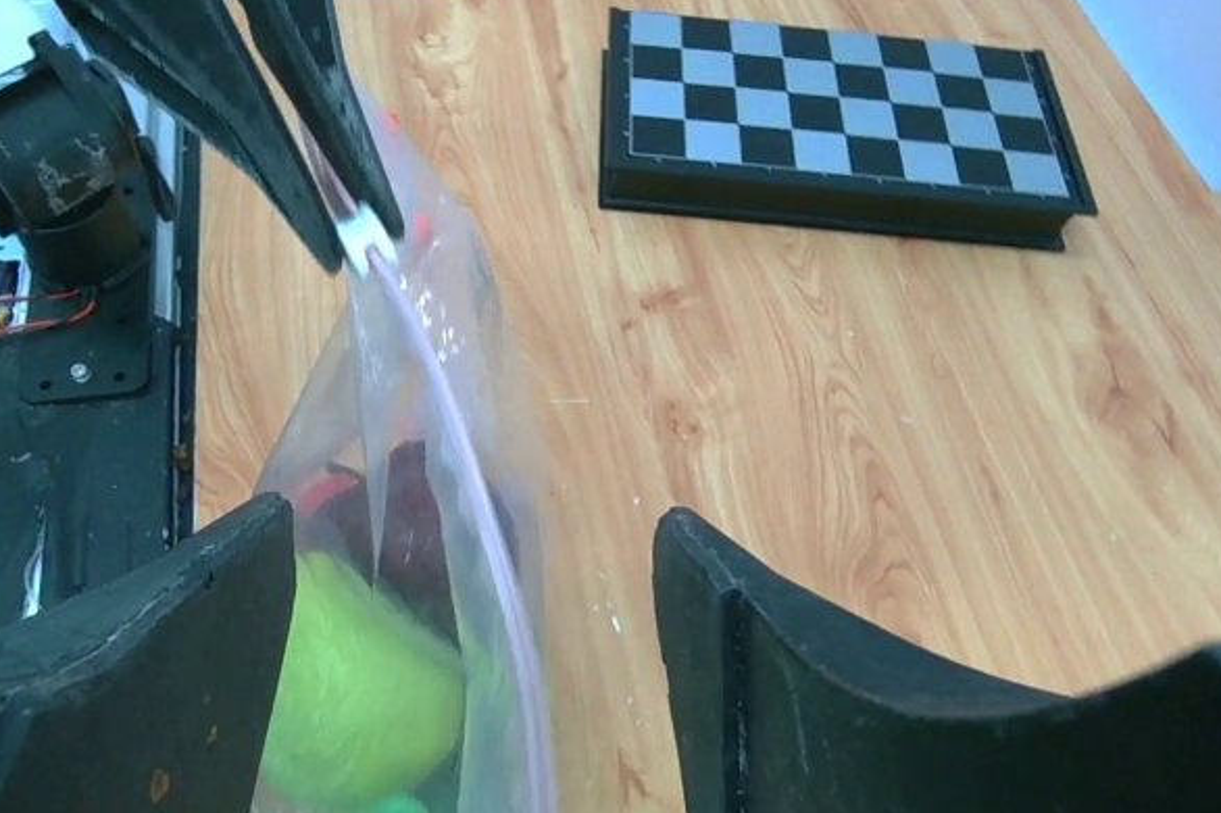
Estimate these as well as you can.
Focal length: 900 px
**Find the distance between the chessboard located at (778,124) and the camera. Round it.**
59 cm

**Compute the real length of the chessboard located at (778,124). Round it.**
32 cm

